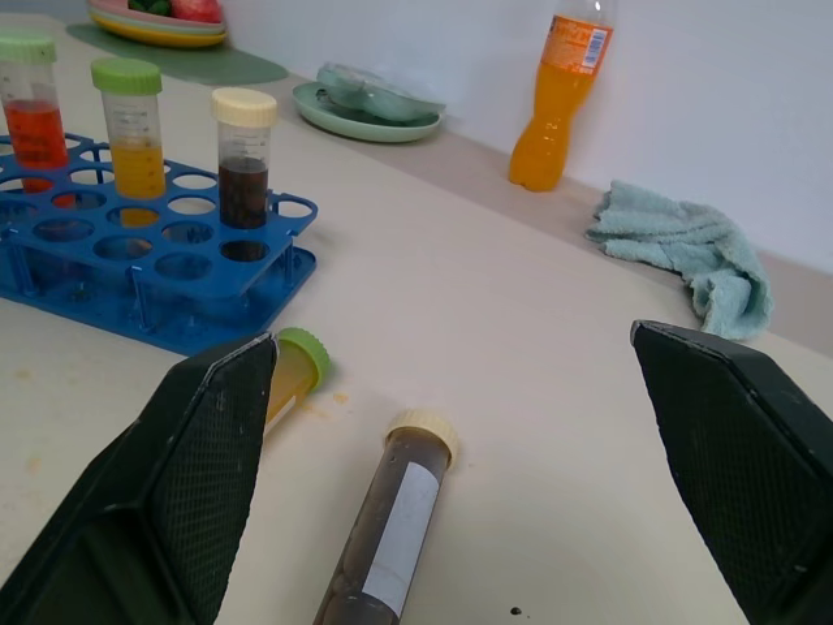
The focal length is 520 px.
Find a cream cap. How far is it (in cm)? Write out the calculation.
Position in the image: (236, 107)
Endpoints: (211, 103), (278, 112)
Span in the image = √((278 - 211)² + (112 - 103)²) = 68 px
Actual span ≈ 3.5 cm
Distance from the camera = focal length × actual span / span in the image = 520 × 3.5 / 68 = 26.8 cm
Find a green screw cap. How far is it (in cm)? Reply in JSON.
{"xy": [122, 77], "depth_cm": 26.9}
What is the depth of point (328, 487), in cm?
22.8
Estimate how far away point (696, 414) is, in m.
0.080
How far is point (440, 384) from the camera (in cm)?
29.5
